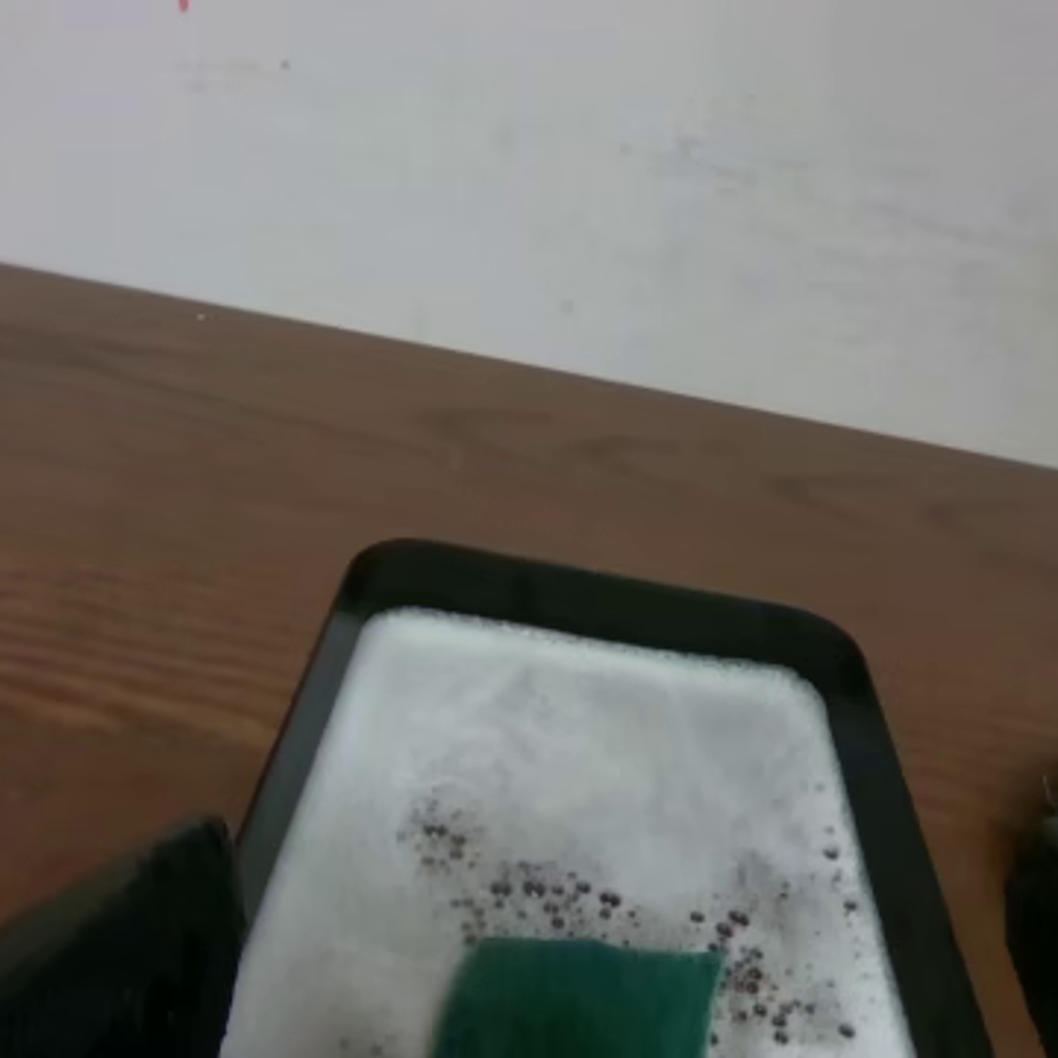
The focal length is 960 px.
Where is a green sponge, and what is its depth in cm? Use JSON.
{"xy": [551, 997], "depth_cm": 22.6}
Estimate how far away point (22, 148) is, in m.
0.497
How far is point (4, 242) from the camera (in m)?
0.525
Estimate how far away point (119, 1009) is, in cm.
7.5
